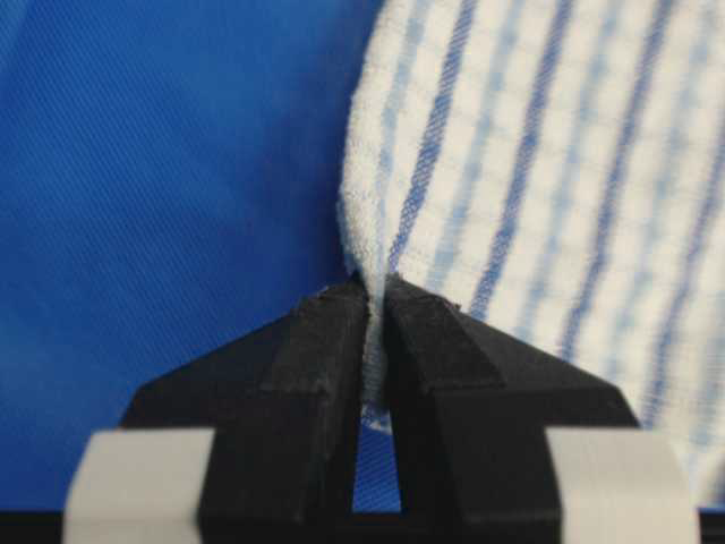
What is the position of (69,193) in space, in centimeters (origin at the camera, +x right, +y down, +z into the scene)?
(-7.3, -1.9, 18.7)

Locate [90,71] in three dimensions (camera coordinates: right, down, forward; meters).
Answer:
(-0.069, -0.052, 0.190)

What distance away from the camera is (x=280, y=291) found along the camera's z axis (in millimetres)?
188

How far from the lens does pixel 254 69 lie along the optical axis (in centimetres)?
19.2

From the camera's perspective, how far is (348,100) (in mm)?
194

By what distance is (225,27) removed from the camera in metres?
0.19

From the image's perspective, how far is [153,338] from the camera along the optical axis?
0.606ft

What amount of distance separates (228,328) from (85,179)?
0.05m

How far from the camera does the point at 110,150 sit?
0.19 meters

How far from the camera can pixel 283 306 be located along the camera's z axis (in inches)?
7.37

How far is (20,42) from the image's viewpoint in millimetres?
190

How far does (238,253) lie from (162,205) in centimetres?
2.3

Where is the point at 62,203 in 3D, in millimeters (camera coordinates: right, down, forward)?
(-74, -17, 186)

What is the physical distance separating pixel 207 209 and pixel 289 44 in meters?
0.05

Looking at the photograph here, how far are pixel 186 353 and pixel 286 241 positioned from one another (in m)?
0.04

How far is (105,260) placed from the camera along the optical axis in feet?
0.61

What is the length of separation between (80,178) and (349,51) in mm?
78

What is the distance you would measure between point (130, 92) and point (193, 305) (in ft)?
0.19
